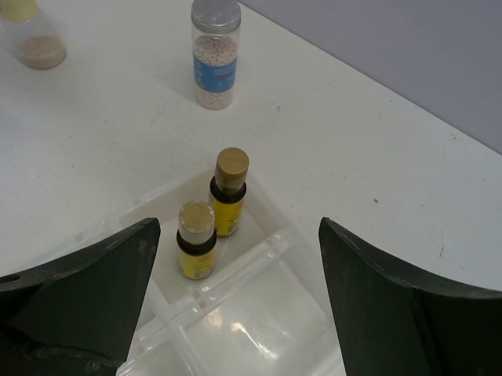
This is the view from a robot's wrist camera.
Input: How long is a straight line from the fingertips to the tray at (x=255, y=317)? Roughly is fine. Tell me briefly.
Output: The gap between the jaw tips and the tray at (x=255, y=317) is about 245 mm.
